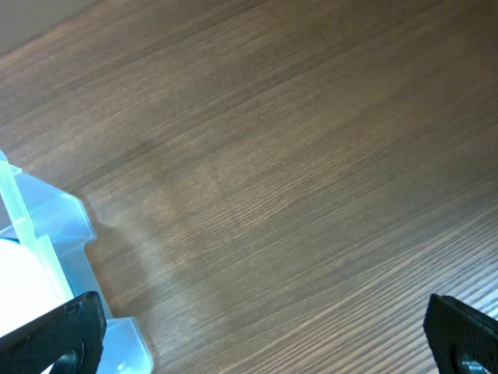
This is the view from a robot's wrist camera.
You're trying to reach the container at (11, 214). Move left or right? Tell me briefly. Left, judging by the image.
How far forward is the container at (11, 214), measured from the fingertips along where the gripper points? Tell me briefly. Looks like 6.6 inches.
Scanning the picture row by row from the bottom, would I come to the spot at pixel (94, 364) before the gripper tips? Yes.
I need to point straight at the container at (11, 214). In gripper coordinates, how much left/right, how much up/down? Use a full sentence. The gripper should go 8.5 inches to the left and 2.5 inches down.
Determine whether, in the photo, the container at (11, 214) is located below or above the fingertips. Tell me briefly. In the photo, the container at (11, 214) is above the fingertips.
